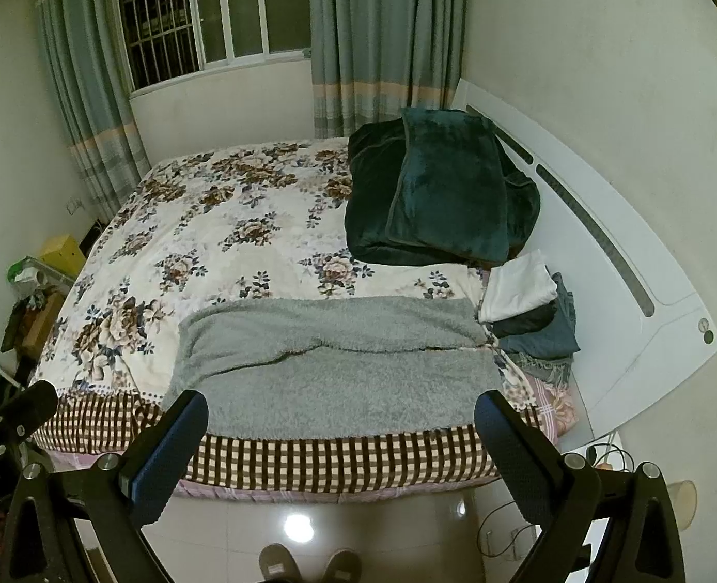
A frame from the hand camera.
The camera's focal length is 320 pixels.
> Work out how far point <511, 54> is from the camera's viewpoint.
1.122m
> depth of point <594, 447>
0.698m
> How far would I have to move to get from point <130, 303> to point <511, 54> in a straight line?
2.072m
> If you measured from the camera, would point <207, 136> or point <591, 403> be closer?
point <591, 403>
